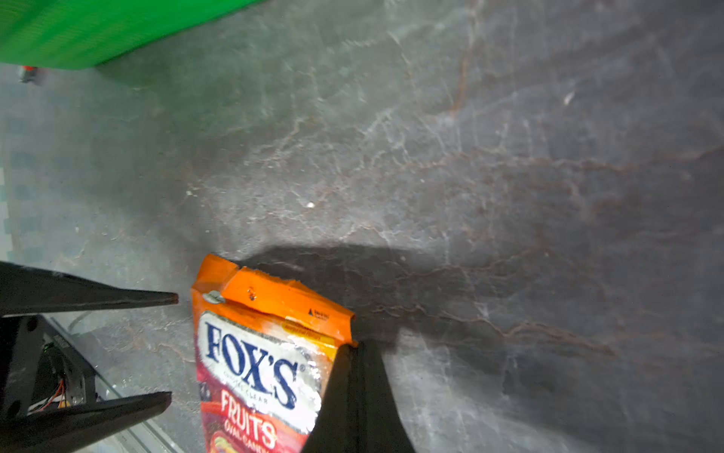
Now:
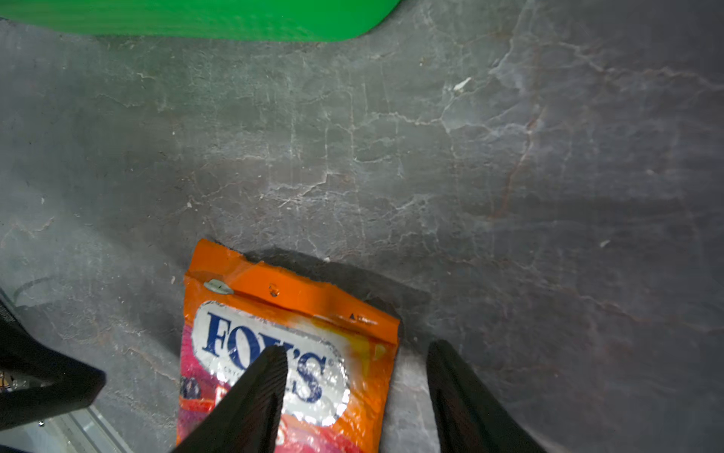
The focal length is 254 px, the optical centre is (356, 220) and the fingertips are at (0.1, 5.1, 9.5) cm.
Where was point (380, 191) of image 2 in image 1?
[346, 121]
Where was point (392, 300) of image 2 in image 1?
[375, 226]
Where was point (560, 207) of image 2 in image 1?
[516, 76]
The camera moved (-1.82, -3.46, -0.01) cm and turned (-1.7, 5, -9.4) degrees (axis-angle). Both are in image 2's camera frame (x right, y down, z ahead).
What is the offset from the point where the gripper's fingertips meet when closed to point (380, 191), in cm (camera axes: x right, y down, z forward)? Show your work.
Same point in image 1: (346, 121)
Lens distortion: small
Corrected for the turn = (346, 121) rotated by (1.7, -5, 9.4) degrees = (341, 110)
Disparity in y = 110 - 191 = -81 px
Pixels from centre = 110 - 220 = -110 px
Depth = (focal length × move down - pixels from centre × move ahead) / disparity = (254 × (-3.46) - (-110) × (-0.01)) / (-81) = (-878.84 - 1.1) / (-81) = -879.94 / (-81) = 10.9 cm
Right of the camera = (x - centre x) × depth / focal length = (380 - 356) × 10.9 / 254 = 1.0 cm
Down from the camera = (y - centre y) × depth / focal length = (191 - 220) × 10.9 / 254 = -1.2 cm
From the fingertips = (right, down, depth) - fingertips = (1.0, -1.2, 10.9) - (0.1, 5.1, 9.5) = (0.9, -6.3, 1.4) cm
If I closed now, would that point be between the fingertips? no
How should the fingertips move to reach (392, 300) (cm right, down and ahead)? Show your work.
Same point in image 1: (375, 226)
Lens distortion: small
Corrected for the turn = (375, 226) rotated by (1.7, -5, 9.4) degrees = (352, 220)
Disparity in y = 220 - 300 = -80 px
Pixels from centre = 220 - 220 = 0 px
Depth = (focal length × move down - pixels from centre × move ahead) / disparity = (254 × (-3.46) - 0 × (-0.01)) / (-80) = (-878.84 - 0) / (-80) = -878.84 / (-80) = 11.0 cm
Right of the camera ≈ 1.6 cm
Down from the camera ≈ 3.2 cm
From the fingertips = (right, down, depth) - fingertips = (1.6, 3.2, 11.0) - (0.1, 5.1, 9.5) = (1.5, -1.9, 1.5) cm
If I closed now, would that point be between the fingertips? no
